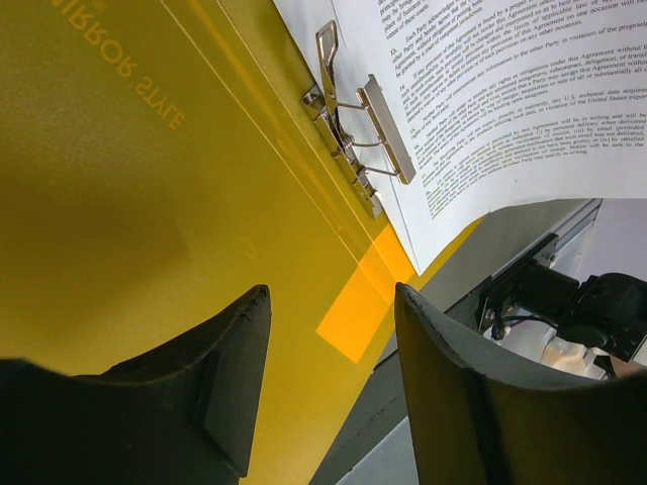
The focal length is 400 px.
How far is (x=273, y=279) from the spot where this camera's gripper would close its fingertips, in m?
0.07

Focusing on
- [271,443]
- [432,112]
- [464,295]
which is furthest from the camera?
[464,295]

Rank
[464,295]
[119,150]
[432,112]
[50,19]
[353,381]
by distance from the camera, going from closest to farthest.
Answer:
1. [50,19]
2. [119,150]
3. [432,112]
4. [353,381]
5. [464,295]

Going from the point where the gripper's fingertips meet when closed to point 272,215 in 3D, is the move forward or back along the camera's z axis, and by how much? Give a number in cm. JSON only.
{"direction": "forward", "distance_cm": 4.6}

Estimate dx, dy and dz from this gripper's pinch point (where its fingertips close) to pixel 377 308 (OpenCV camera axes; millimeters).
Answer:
(37, 31, 156)

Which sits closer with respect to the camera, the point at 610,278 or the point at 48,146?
the point at 48,146

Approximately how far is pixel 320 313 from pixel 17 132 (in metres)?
0.18

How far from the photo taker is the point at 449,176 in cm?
28.7

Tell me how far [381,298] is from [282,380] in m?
0.10

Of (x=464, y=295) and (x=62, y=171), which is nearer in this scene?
(x=62, y=171)

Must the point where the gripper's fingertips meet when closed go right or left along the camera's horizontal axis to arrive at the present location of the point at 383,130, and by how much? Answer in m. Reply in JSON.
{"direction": "right", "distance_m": 0.026}

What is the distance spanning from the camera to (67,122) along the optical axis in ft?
0.40

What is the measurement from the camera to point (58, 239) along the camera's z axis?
0.14m

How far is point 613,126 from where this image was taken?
0.812 ft

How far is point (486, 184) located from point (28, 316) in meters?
0.29

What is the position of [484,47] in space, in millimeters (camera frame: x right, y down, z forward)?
(96, -120, 241)

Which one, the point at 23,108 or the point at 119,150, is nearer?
the point at 23,108

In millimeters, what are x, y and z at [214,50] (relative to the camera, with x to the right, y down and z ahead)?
(-42, -71, 145)

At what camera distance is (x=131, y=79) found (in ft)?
0.43

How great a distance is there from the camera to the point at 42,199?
0.416ft

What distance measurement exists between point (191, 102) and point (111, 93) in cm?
2.7

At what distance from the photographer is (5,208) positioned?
0.397ft

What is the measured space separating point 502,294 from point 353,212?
0.32m

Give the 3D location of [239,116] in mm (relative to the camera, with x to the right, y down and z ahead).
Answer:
(-37, -52, 162)

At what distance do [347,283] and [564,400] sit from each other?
220 millimetres

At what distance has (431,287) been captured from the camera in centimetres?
35.9

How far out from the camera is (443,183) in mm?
287
